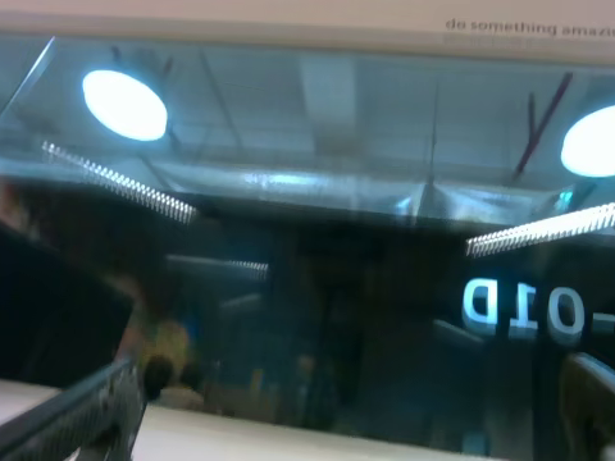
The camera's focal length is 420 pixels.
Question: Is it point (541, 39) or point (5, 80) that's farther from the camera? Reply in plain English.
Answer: Point (5, 80) lies farther out.

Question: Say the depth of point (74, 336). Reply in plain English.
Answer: Estimated at 25.1 inches.

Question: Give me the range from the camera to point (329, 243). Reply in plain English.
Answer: Somewhere near 24.9 inches.

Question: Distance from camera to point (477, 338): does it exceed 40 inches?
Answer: No

